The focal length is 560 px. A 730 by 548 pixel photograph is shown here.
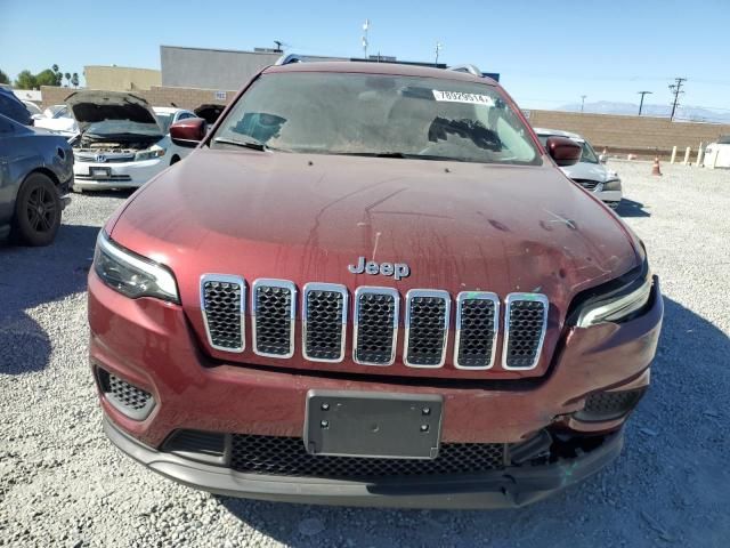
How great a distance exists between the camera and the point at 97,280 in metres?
1.98

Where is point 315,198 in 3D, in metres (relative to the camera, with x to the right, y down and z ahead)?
(-0.19, -0.29, 2.17)

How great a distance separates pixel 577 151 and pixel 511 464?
7.30 feet

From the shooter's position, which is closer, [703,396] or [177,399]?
[177,399]

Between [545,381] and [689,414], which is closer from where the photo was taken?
[545,381]

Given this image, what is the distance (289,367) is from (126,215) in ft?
2.94

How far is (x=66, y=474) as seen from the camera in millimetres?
2395

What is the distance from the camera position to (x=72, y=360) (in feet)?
11.3

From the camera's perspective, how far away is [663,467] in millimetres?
2705

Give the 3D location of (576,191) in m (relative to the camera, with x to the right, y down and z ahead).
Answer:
(1.00, -0.39, 2.64)

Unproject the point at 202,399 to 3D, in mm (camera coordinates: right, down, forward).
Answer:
(-511, 393, 1757)

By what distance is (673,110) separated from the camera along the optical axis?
7269 cm

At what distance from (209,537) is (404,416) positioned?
3.24ft

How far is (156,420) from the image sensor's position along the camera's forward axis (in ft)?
6.01

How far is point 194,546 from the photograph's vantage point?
2074mm

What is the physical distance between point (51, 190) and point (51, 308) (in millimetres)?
2437

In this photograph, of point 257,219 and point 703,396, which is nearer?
point 257,219

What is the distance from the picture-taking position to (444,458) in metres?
1.87

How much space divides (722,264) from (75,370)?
7.18 metres

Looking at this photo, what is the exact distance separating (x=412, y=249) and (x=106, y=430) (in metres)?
1.28

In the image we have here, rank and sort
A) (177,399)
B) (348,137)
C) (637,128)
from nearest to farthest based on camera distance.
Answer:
1. (177,399)
2. (348,137)
3. (637,128)

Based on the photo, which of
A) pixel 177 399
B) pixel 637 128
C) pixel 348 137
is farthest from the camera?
pixel 637 128

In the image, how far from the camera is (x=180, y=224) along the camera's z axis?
1929 millimetres
